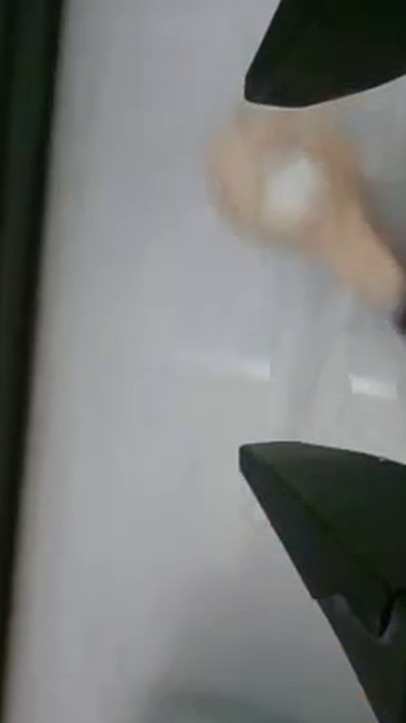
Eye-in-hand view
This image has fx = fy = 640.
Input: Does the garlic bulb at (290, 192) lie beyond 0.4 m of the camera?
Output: no
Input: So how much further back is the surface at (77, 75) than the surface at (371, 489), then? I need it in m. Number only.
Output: 0.14
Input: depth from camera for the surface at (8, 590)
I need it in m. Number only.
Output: 0.26
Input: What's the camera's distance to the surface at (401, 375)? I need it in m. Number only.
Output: 0.21
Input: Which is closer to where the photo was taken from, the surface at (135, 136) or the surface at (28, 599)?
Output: surface at (135, 136)
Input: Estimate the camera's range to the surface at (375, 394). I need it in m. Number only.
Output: 0.21
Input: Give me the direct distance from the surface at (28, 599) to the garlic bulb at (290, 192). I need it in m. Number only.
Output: 0.20
